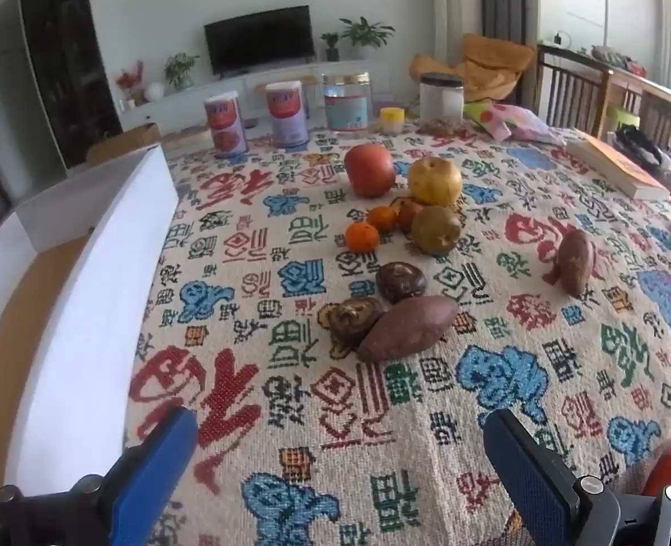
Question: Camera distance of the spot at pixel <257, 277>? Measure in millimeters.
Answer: I'd say 338 mm.

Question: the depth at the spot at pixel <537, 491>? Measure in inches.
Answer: 2.5 in, roughly.

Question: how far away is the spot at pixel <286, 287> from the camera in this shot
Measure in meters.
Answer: The camera is 0.322 m from the spot at pixel <286, 287>.

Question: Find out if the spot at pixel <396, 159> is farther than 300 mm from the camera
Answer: yes

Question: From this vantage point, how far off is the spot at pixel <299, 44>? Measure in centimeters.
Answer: About 245.7 cm.

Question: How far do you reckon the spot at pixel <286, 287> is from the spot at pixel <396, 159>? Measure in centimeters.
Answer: approx 31.9 cm

